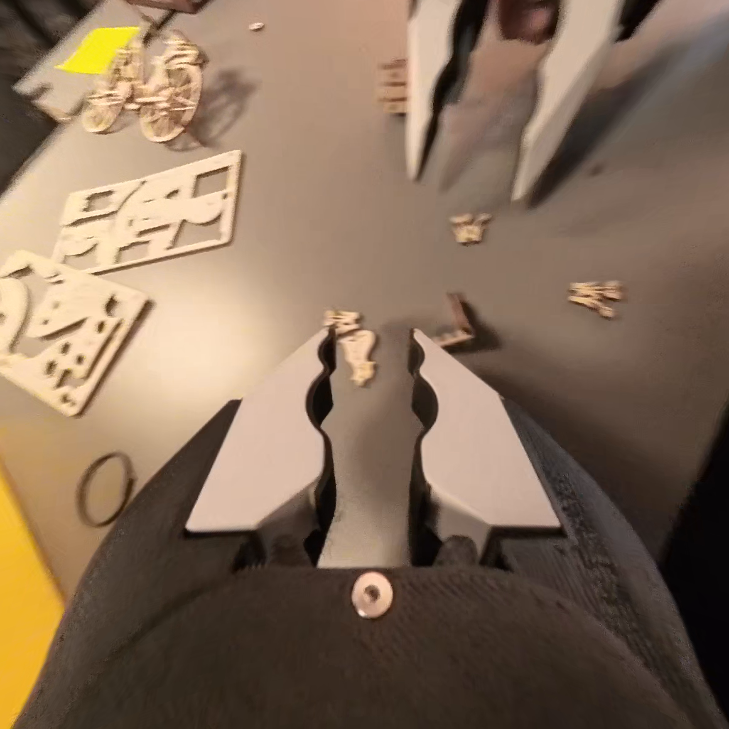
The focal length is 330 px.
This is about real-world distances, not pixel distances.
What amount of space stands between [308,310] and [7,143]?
48.5 cm

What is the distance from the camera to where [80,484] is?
8.08 inches

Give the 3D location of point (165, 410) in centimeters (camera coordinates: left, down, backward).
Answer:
(12.1, 2.8, -20.7)

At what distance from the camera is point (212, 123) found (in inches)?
11.77

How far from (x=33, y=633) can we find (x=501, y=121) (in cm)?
37.2

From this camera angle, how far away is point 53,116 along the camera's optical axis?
0.420 meters

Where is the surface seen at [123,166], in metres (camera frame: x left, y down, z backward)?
(0.218, -0.179, -0.312)

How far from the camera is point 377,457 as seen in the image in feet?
0.531

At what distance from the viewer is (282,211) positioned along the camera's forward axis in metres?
0.238

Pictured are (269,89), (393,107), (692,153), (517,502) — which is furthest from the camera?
(269,89)

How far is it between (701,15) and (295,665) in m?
0.363

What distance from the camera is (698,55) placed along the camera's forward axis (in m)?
0.188

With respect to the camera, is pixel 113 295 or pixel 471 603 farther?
pixel 113 295

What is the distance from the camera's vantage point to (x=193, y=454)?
79 millimetres

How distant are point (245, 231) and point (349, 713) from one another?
10.07 inches

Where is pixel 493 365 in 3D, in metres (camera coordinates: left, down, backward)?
(-0.063, 0.000, -0.161)

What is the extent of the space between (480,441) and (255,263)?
198 millimetres

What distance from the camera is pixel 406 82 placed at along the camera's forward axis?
8.44 inches

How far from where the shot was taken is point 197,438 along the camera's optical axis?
8.3 centimetres

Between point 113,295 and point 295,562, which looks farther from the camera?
point 113,295

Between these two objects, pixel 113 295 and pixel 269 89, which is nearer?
pixel 113 295

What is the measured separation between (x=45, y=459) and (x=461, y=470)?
0.887ft

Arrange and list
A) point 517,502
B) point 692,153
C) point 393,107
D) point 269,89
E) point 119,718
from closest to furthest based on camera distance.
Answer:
point 119,718 < point 517,502 < point 692,153 < point 393,107 < point 269,89
